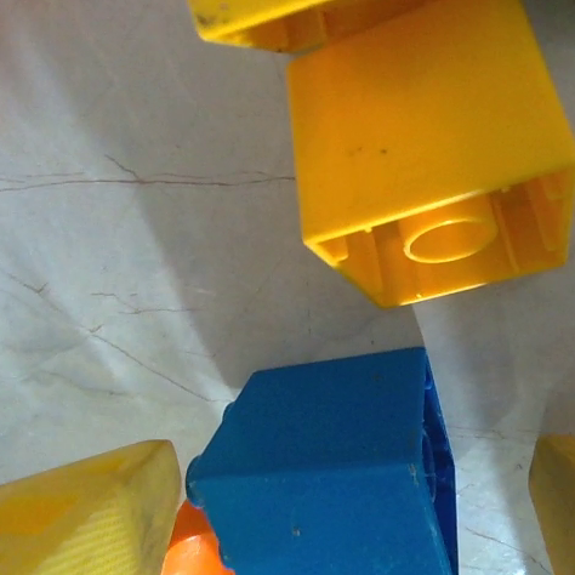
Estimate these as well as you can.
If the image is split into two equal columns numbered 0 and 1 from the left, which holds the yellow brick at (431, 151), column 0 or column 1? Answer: column 1
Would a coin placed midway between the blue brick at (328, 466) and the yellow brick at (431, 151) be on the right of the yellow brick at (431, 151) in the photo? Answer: no
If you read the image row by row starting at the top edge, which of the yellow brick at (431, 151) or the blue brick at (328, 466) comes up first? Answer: the yellow brick
